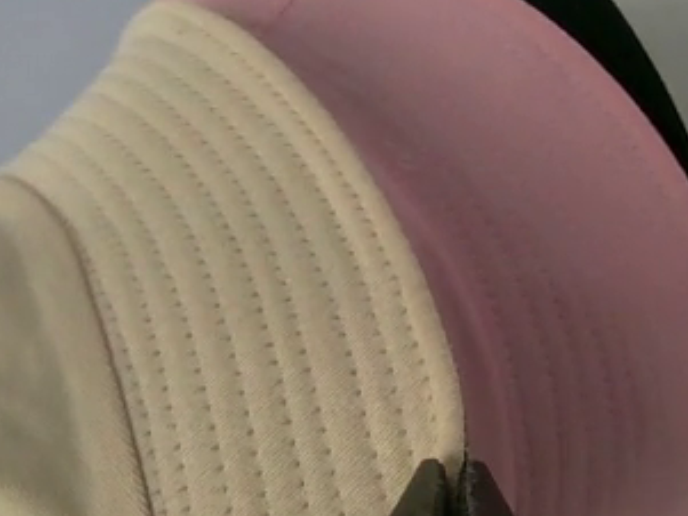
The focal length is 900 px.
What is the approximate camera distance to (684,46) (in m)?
0.387

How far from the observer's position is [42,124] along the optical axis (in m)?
0.864

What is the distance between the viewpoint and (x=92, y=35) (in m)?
0.892

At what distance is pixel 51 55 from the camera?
0.872 metres

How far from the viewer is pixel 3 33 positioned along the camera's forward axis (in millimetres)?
853

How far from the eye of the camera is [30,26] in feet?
2.836
